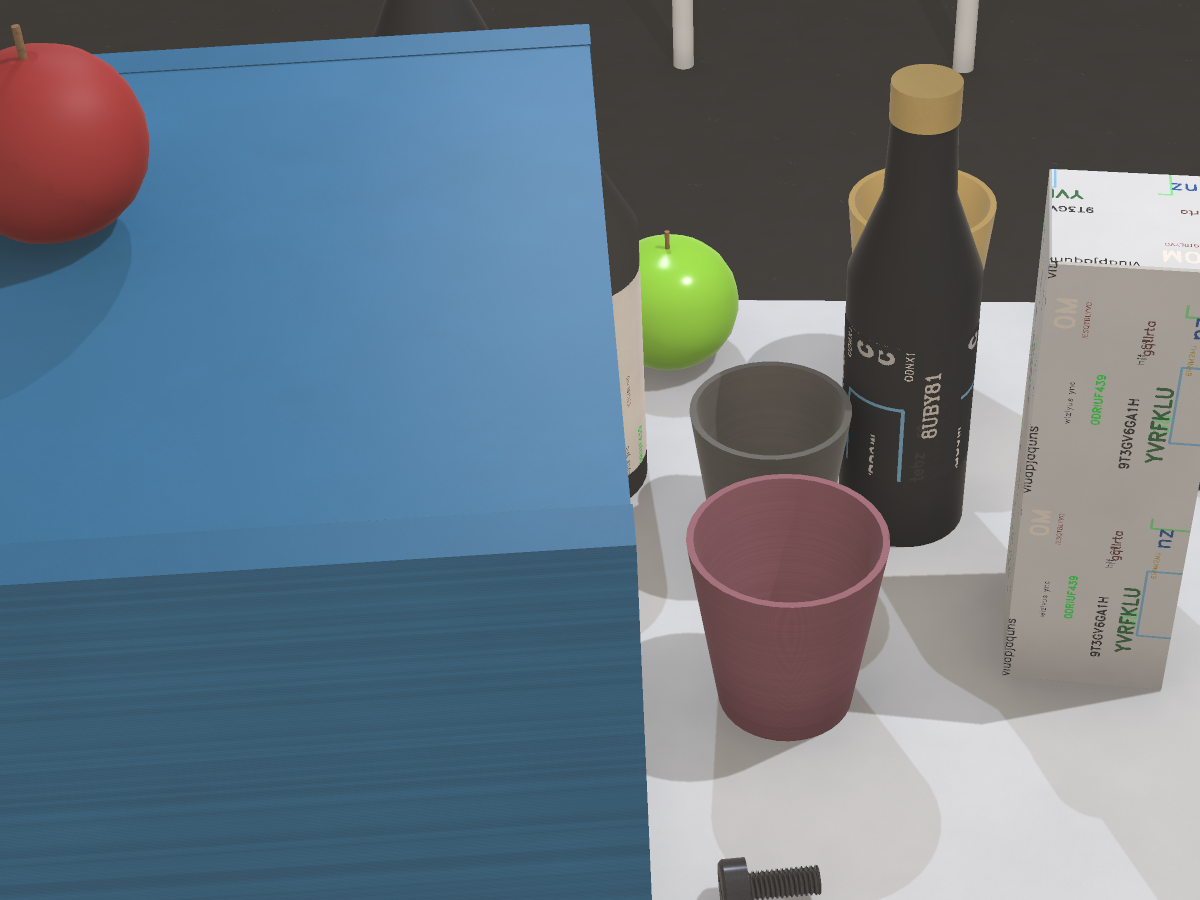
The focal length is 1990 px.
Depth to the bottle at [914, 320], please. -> 34.1 inches
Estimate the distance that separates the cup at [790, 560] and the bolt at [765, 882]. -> 6.1 inches
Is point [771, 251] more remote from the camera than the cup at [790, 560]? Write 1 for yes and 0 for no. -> 1
